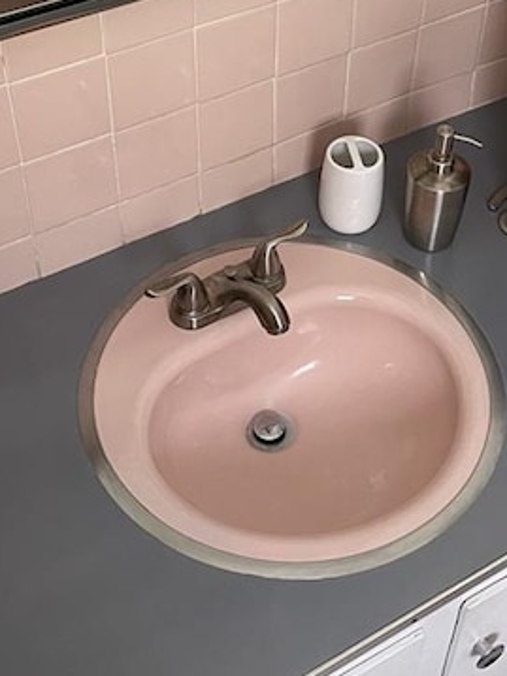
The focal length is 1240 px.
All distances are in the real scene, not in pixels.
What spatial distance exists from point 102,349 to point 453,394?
0.39 meters

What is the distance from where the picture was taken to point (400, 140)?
1623 mm

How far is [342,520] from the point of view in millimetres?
1373

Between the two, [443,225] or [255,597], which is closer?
[255,597]

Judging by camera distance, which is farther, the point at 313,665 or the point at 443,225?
the point at 443,225

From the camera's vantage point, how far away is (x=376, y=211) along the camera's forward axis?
150cm

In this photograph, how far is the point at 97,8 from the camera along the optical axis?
1.21 m

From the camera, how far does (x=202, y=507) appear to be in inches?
54.0

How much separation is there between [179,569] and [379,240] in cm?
48

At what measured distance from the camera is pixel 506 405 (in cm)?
137

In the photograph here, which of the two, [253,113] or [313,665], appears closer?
[313,665]

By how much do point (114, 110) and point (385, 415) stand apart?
0.47 meters

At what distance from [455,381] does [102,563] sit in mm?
436

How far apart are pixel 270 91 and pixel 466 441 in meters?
0.46

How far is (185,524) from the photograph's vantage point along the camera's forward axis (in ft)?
4.16

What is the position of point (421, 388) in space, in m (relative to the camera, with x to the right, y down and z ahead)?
(0.19, 0.06, 1.44)

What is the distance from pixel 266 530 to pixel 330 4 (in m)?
0.59

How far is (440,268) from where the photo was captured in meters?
1.48

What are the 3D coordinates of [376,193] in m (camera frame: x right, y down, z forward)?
(0.15, -0.17, 1.47)

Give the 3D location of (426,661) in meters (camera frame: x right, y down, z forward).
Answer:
(0.18, 0.34, 1.35)

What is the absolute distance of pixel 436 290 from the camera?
1455 millimetres
